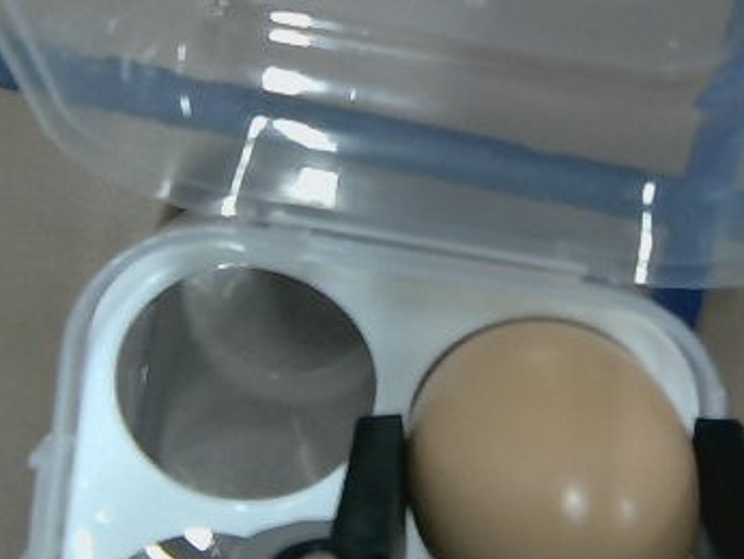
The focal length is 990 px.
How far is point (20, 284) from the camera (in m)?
0.23
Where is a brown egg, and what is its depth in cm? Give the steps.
Pixel: (553, 476)
Edge pixels: (409, 482), (695, 482)
Apparent size = 695 - 409 = 286 px
Real size: about 3.9 cm
Depth = focal length * real size / apparent size = 990 * 3.9 / 286 = 13.5 cm
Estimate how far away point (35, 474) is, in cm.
24.1
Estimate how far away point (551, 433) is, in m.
0.13
